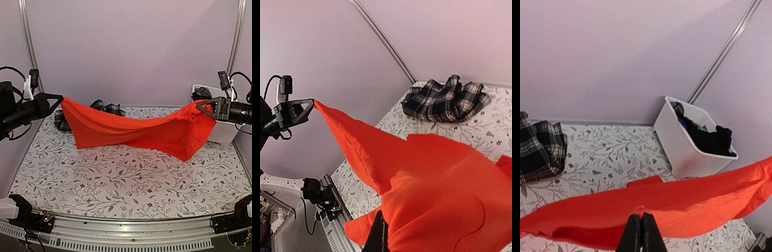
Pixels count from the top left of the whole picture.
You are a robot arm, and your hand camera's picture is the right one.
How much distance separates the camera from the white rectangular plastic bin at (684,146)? about 705 mm
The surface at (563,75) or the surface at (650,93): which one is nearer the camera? the surface at (563,75)
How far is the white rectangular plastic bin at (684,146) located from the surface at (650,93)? about 278 mm
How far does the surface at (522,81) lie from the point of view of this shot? about 502 mm
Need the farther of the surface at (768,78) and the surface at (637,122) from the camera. the surface at (637,122)
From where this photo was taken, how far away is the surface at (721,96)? about 926 mm
